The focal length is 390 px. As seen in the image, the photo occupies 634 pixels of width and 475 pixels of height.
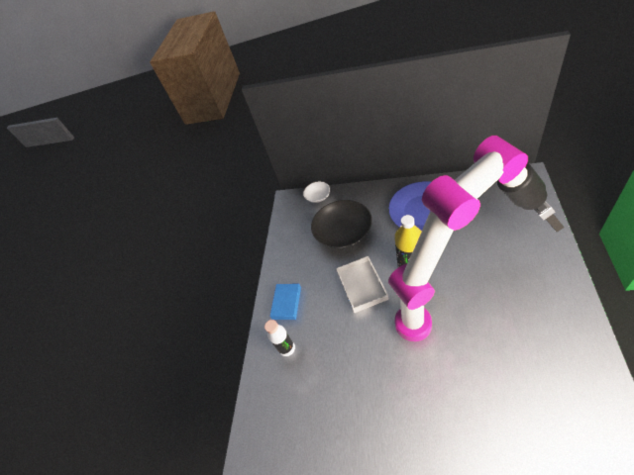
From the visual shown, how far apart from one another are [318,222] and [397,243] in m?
0.340

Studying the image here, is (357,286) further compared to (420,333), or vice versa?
(357,286)

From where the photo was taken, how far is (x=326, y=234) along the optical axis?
1.245 metres

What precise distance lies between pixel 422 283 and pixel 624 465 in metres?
0.501

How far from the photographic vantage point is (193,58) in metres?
2.611

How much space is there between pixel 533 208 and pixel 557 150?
4.836ft

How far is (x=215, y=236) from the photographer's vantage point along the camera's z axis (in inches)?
87.81

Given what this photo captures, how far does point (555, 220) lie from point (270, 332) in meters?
0.717

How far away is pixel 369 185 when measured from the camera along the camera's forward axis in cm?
134.2

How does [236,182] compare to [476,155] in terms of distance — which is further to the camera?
[236,182]

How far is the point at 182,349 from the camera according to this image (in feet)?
5.978

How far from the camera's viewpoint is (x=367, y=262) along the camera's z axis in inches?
45.18

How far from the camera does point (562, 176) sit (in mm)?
1959

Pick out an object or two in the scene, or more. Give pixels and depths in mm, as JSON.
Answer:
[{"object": "bowl", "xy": [316, 192], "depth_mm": 1372}, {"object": "tray", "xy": [362, 284], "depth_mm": 1106}, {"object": "box", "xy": [285, 302], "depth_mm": 1102}]

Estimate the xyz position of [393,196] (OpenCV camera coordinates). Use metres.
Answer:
(0.246, -0.132, 1.260)

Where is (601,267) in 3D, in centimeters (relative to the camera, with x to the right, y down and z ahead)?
(118.2, 12.5, 162.9)

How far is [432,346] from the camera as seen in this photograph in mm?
959

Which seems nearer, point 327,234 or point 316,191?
point 327,234
